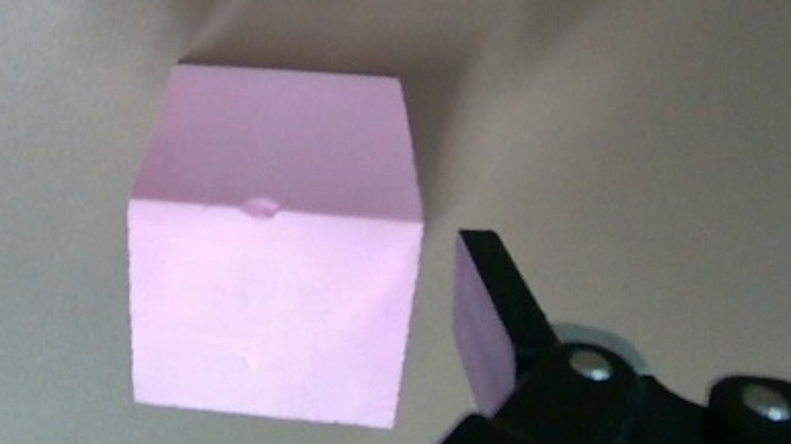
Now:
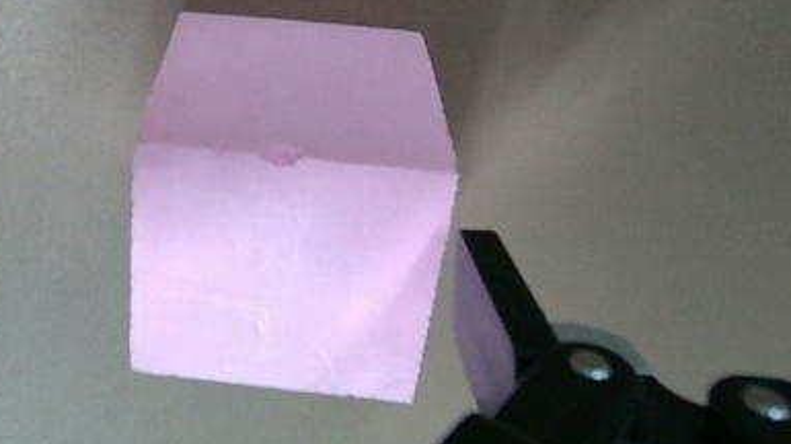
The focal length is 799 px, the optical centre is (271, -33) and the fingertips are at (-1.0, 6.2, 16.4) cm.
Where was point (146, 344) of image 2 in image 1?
[147, 377]
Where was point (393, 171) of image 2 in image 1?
[364, 222]
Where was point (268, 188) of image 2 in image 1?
[251, 238]
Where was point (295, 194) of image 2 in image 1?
[276, 244]
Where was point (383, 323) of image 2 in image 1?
[361, 358]
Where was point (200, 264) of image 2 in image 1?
[193, 306]
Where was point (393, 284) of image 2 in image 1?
[369, 323]
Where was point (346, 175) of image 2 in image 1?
[321, 226]
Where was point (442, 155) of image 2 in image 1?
[409, 205]
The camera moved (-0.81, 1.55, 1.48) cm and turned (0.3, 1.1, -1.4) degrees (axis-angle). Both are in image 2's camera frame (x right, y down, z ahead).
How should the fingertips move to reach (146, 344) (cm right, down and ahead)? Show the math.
In image 1: (147, 377)
Lens distortion: small
Corrected for the turn = (147, 377) rotated by (-0.3, -1.1, 1.4) degrees = (121, 380)
Disparity in y = 380 - 344 = 36 px
Pixels from centre = 380 - (-33) = 413 px
Depth = (focal length · move down - pixels from centre · move ahead) / disparity = (799 · 1.55 - 413 · 1.48) / 36 = (1238.45 - 611.24) / 36 = 627.21 / 36 = 17.4 cm
Right of the camera = (x - centre x) · depth / focal length = (146 - 271) · 17.4 / 799 = -2.7 cm
Down from the camera = (y - centre y) · depth / focal length = (344 - (-33)) · 17.4 / 799 = 8.2 cm
Offset = (right, down, depth) - fingertips = (-2.7, 8.2, 17.4) - (-1.0, 6.2, 16.4) = (-1.7, 2.0, 1.0) cm
Would closing now pinch that exact spot? no
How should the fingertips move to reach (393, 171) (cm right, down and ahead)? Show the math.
In image 1: (364, 222)
Lens distortion: small
Corrected for the turn = (364, 222) rotated by (-0.3, -1.1, 1.4) degrees = (342, 228)
Disparity in y = 228 - 171 = 57 px
Pixels from centre = 228 - (-33) = 261 px
Depth = (focal length · move down - pixels from centre · move ahead) / disparity = (799 · 1.55 - 261 · 1.48) / 57 = (1238.45 - 386.28) / 57 = 852.17 / 57 = 15.0 cm
Right of the camera = (x - centre x) · depth / focal length = (393 - 271) · 15.0 / 799 = 2.3 cm
Down from the camera = (y - centre y) · depth / focal length = (171 - (-33)) · 15.0 / 799 = 3.8 cm
Offset = (right, down, depth) - fingertips = (2.3, 3.8, 15.0) - (-1.0, 6.2, 16.4) = (3.3, -2.4, -1.4) cm
Would closing now pinch that exact spot? no
